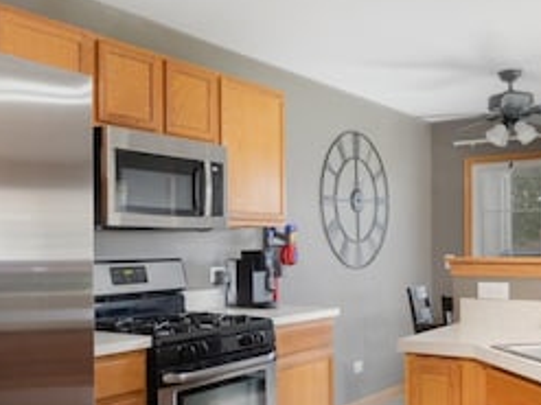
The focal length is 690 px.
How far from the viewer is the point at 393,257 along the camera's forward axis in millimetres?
5932

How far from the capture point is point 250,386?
10.1ft

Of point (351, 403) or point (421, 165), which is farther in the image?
point (421, 165)

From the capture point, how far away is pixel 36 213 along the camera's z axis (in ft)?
6.49

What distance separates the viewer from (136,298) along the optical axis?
3.37 metres

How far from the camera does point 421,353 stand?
8.05 ft

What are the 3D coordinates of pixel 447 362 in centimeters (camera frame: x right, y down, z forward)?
(63, 57, 240)

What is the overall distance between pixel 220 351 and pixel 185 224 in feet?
2.18

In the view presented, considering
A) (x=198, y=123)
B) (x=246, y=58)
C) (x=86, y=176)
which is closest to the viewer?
(x=86, y=176)

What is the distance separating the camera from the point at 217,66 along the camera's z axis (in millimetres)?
4109

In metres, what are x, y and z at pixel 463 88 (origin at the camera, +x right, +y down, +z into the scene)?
(1.46, -0.85, 5.21)

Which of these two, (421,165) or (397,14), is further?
(421,165)

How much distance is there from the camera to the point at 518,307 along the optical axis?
109 inches

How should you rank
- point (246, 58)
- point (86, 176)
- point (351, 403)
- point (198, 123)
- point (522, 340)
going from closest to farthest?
point (86, 176) < point (522, 340) < point (198, 123) < point (246, 58) < point (351, 403)

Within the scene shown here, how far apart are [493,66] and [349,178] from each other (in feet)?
4.52

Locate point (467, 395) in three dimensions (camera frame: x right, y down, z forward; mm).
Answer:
(688, 672, 2336)

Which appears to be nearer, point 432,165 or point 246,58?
point 246,58

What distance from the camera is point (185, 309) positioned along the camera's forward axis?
12.0 ft

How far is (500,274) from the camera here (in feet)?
9.29

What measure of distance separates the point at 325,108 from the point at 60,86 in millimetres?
3219

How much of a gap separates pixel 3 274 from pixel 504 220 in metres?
5.28

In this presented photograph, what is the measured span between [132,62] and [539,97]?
362 cm

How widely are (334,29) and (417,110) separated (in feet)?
8.16
